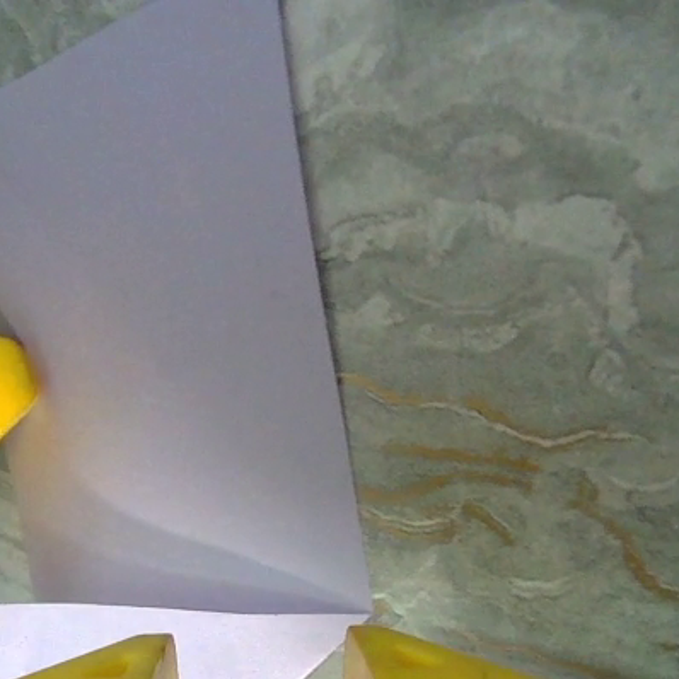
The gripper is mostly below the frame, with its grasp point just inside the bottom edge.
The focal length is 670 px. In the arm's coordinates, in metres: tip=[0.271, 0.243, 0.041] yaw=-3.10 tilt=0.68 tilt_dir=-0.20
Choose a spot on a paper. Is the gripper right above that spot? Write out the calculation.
Paper: pixel (121, 197)
Where the gripper would land: (355, 584)
Offset right in the image ≈ -0.047 m
Offset up in the image ≈ 0.064 m
Image right, in the arm's axes = (cos(yaw), sin(yaw)) = (cos(-3.10), sin(-3.10)) = (-0.999, -0.042)
Image up, in the arm's axes = (-sin(yaw), cos(yaw)) = (0.042, -0.999)
Move = offset right × image right + offset up × image up = -0.047 × (-0.999, -0.042) + 0.064 × (0.042, -0.999) = (0.050, -0.062) m
Goal = tip + move = (0.271, 0.243) + (0.050, -0.062) = (0.321, 0.181) m
Distance to move = √(0.050² + (-0.062)²) = 0.080 m
Lined up (within 0.02 m)? 0.080 ≥ 0.02, so no
